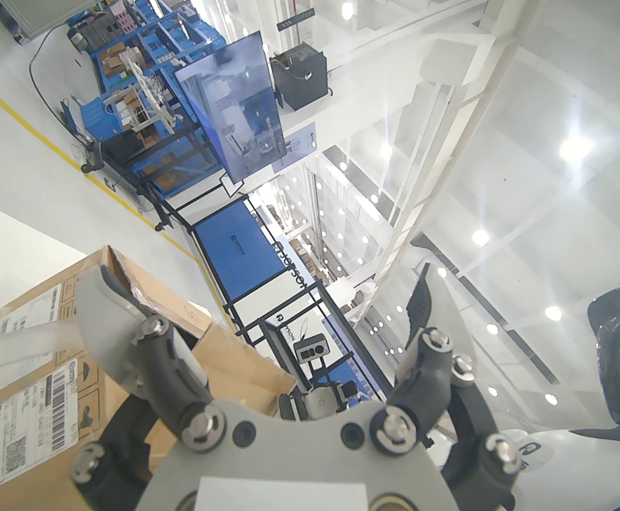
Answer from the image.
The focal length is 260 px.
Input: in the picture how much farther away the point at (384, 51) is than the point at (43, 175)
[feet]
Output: around 8.7 ft
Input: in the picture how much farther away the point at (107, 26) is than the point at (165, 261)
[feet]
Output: around 4.9 ft
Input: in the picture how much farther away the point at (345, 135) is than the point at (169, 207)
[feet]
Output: around 4.0 ft
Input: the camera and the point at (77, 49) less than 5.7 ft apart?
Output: no
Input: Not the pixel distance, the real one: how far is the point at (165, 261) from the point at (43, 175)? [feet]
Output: around 4.4 ft
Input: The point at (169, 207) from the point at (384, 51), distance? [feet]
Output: around 13.8 ft
